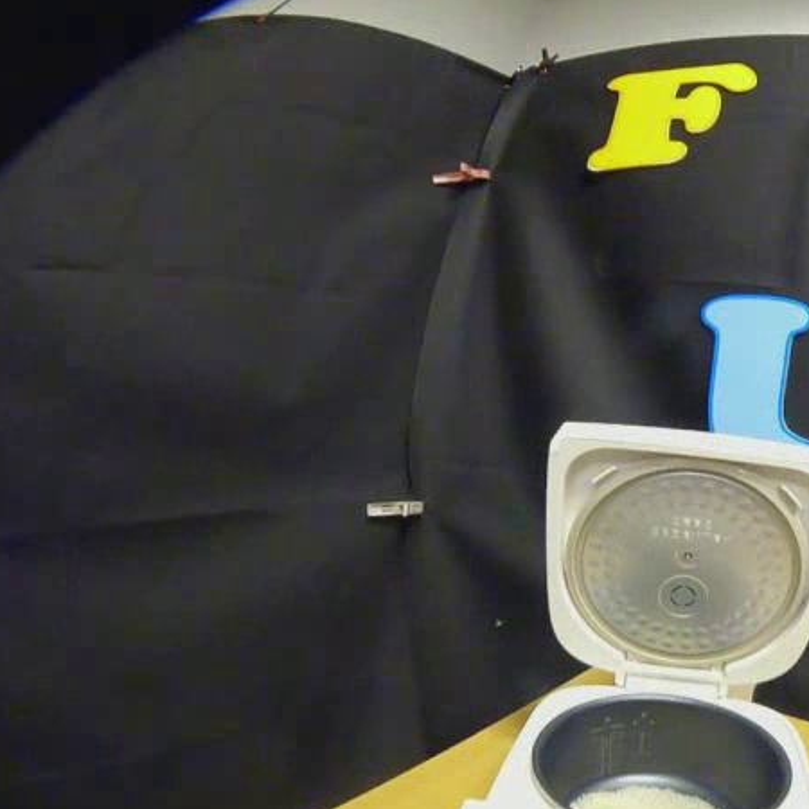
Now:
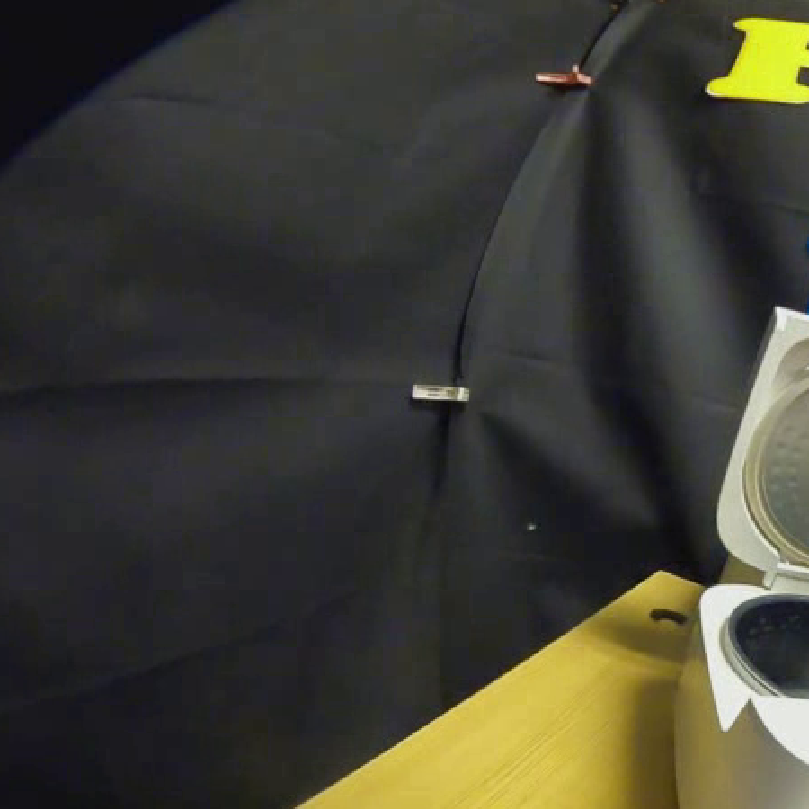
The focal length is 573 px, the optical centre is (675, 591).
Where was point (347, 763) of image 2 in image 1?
out of view
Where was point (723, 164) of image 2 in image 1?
[613, 243]
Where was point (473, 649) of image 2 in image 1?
[459, 732]
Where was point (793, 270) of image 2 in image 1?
[689, 346]
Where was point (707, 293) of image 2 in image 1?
[617, 381]
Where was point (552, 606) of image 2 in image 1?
[527, 689]
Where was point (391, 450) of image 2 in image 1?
[356, 564]
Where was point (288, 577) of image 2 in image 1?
[278, 676]
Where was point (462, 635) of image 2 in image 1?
[447, 720]
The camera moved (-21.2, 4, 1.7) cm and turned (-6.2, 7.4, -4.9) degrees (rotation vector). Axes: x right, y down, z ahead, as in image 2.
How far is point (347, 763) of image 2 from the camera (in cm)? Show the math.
Same point in image 1: out of view, so can't triangulate
Depth by eye ≈ 87.0 cm
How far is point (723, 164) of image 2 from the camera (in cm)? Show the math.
Same point in image 1: (613, 243)
Lens distortion: too large to triangulate
Depth by eye ≈ 66.9 cm
